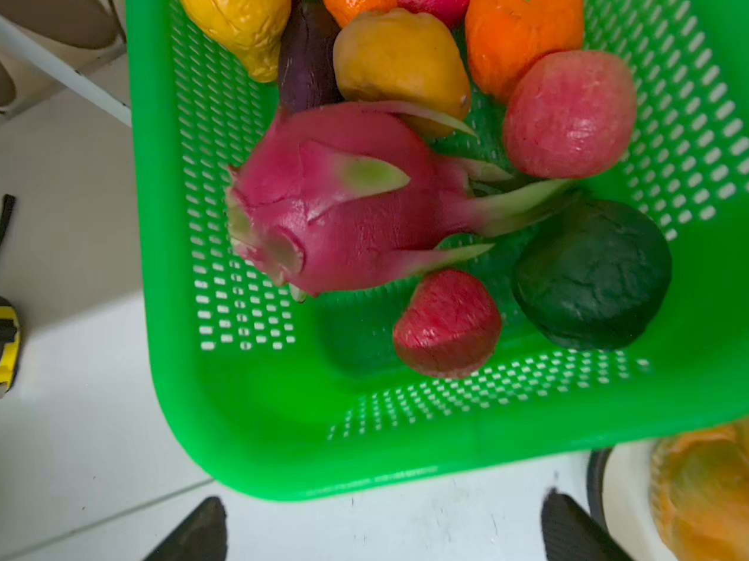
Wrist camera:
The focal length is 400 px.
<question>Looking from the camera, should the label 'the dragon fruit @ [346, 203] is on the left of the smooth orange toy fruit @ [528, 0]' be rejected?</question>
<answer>No.</answer>
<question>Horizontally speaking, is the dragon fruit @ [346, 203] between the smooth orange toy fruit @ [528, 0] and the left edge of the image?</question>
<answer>Yes.</answer>
